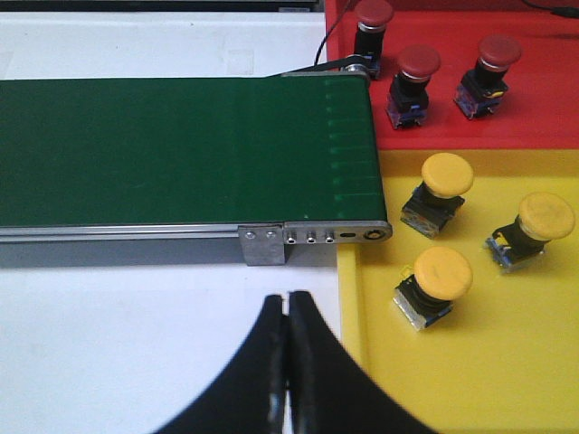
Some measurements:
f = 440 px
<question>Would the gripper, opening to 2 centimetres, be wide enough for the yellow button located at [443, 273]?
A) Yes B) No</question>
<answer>B</answer>
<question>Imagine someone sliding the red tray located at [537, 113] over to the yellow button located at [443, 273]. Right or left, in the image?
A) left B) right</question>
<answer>A</answer>
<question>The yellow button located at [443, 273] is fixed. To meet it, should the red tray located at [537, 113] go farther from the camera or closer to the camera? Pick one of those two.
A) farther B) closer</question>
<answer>B</answer>
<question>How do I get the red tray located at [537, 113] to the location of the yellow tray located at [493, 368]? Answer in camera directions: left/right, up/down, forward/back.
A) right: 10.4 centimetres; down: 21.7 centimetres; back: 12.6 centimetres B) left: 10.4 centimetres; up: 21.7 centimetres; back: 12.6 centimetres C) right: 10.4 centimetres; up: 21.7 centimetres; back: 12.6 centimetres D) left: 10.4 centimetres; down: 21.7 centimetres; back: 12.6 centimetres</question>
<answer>D</answer>
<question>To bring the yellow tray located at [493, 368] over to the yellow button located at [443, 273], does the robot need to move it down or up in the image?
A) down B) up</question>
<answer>B</answer>
